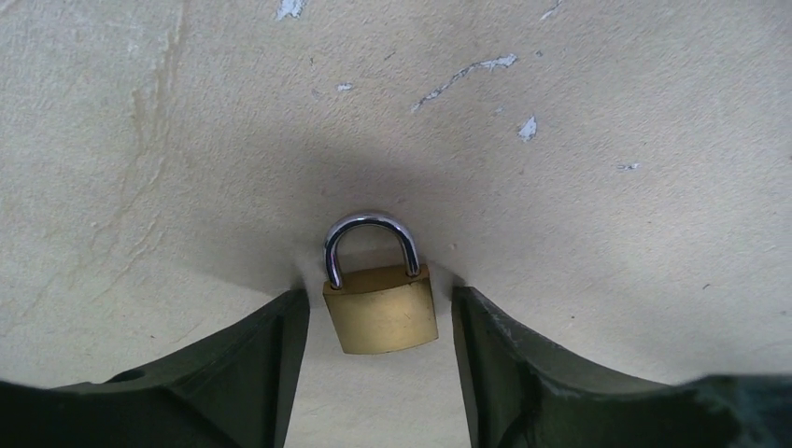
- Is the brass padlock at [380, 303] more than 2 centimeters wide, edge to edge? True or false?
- True.
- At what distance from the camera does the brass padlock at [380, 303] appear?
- 13.5 centimeters.
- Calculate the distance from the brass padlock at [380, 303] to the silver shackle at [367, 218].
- 2.9 centimeters.
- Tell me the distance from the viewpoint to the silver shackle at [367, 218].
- 13.0 centimeters.
